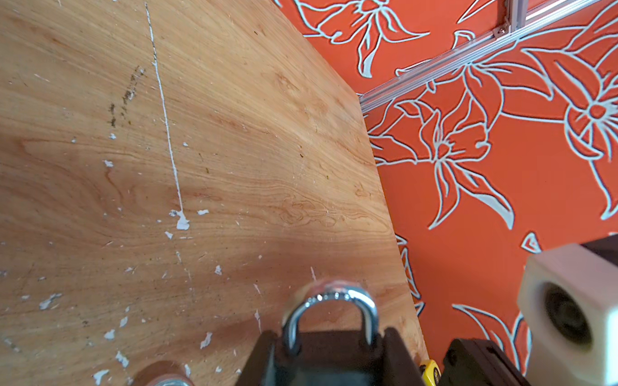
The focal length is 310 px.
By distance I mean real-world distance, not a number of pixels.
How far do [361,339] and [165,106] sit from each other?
22.3cm

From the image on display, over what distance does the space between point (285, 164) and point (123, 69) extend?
188mm

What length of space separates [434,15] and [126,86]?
0.62 metres

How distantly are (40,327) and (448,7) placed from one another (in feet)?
2.41

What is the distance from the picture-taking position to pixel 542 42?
25.30 inches

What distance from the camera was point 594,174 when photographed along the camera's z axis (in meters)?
0.57

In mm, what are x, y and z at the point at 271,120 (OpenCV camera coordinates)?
(-45, -85, 373)

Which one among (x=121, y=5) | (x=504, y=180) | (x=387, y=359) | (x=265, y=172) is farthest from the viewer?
(x=504, y=180)

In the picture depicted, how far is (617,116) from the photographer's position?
1.831 feet

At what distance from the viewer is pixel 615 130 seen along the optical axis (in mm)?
557

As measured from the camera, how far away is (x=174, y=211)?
22.3cm

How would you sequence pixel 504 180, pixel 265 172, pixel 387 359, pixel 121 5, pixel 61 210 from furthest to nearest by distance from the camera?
pixel 504 180 → pixel 265 172 → pixel 121 5 → pixel 61 210 → pixel 387 359

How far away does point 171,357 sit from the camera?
0.19 m

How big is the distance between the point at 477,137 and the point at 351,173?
355 millimetres

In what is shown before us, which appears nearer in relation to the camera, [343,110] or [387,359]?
[387,359]

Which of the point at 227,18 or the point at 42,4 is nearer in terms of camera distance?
the point at 42,4

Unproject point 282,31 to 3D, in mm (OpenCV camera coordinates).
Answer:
(-42, -245, 482)

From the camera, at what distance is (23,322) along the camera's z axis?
0.14m

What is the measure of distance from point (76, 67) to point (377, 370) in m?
0.23

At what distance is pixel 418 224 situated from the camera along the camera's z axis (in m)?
0.74

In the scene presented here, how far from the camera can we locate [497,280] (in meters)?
0.64

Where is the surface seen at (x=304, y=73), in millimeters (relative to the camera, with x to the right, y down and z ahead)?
(-6, -190, 508)
